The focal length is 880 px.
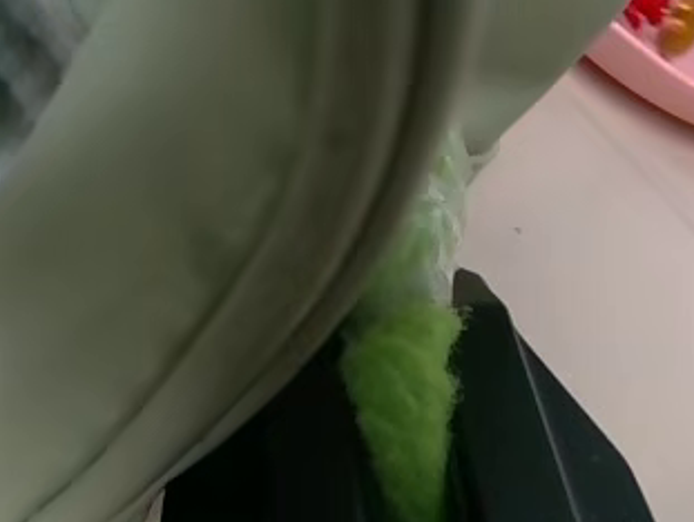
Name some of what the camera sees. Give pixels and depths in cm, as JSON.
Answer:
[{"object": "small lime-green fuzzy plush keychain", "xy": [405, 402], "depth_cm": 6.4}]

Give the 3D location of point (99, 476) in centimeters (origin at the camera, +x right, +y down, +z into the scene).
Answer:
(-1.9, 1.6, 6.7)

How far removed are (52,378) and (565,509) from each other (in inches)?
1.49

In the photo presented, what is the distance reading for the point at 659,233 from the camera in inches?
11.54

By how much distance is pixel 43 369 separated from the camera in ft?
0.216

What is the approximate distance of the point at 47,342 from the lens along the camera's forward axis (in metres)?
0.065

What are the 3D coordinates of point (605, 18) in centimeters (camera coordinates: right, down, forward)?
(2.7, -2.5, 9.2)

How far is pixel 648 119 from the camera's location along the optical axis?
31.6cm

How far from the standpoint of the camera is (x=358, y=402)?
0.211 feet

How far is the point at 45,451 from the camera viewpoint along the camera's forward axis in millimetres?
68

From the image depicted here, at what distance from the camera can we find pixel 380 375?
0.065 metres

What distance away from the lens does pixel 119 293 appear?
0.203ft
